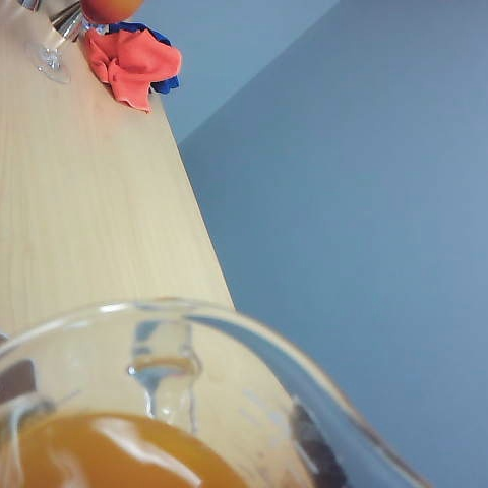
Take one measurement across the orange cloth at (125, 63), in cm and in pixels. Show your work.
Real span ≈ 11.1 cm
Edge pixels: (111, 86), (146, 30)
Span in pixels = √((146 - 111)² + (86 - 30)²) = 66 px
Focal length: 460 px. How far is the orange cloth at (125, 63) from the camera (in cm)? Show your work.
Distance from the camera = focal length × real span / span in pixels = 460 × 11.1 / 66 = 77.4 cm
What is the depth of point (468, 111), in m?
1.63
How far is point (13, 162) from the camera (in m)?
0.50
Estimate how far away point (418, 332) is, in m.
1.54
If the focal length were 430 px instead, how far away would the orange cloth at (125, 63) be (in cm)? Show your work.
Distance from the camera = focal length × real span / span in pixels = 430 × 11.1 / 66 = 72.3 cm
